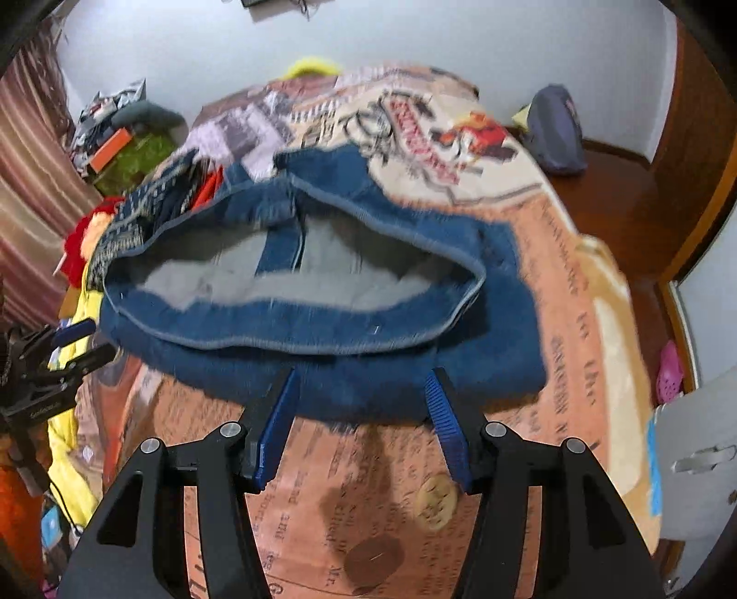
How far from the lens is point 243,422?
0.076 meters

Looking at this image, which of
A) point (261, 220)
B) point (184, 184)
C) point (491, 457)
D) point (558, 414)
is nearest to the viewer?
point (491, 457)

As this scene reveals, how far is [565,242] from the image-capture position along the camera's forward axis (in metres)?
0.241

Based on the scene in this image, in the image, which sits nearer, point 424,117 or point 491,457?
point 491,457

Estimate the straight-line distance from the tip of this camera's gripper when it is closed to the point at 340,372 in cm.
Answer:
4.8

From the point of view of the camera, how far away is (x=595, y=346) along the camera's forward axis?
0.592 feet

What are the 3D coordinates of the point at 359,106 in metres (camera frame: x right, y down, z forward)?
(0.001, -0.383, 0.452)

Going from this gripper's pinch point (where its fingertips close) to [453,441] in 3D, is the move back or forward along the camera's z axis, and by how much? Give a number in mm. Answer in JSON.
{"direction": "back", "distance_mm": 54}

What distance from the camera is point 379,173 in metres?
0.346

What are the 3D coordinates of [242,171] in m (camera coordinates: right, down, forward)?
(-0.139, -0.158, 0.289)

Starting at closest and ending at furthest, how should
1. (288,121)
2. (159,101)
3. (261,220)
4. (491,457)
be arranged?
(491,457) → (261,220) → (288,121) → (159,101)

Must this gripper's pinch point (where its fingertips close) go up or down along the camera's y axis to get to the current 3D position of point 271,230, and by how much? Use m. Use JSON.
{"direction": "up", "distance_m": 0.116}

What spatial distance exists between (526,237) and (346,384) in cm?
24.6

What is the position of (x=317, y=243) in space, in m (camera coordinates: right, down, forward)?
(-0.041, -0.060, 0.272)

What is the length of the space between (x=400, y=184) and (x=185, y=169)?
360 mm

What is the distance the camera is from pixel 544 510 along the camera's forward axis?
0.168 feet

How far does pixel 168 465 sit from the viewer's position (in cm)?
5.8

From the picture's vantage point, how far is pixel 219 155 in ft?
1.696

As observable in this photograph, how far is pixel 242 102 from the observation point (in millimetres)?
549

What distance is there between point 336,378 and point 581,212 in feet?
4.125

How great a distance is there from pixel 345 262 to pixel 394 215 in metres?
0.085

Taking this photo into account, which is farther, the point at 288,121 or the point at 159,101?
the point at 159,101

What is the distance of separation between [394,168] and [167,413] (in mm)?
425

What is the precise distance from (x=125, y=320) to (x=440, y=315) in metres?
0.300

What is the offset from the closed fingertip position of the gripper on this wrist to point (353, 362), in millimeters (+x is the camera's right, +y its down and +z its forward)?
(-5, -1, 44)

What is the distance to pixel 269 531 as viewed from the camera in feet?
0.523

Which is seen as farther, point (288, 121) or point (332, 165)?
point (288, 121)
